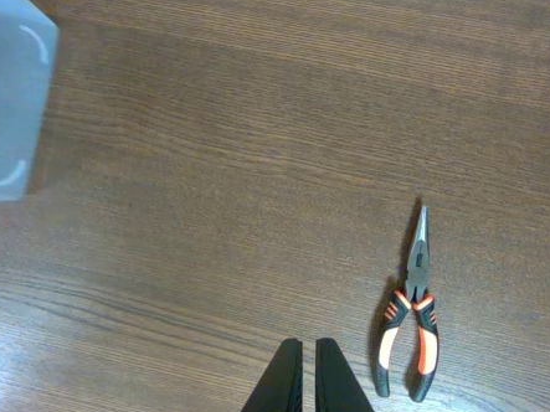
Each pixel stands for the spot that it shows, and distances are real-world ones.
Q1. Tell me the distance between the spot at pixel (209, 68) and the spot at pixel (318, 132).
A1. 11.4 cm.

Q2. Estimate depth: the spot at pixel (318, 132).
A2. 35.9 cm.

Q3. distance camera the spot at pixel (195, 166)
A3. 36.8 cm.

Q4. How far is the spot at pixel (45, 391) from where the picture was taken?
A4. 37.5 cm.

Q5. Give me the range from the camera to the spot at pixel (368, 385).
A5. 34.9 cm.

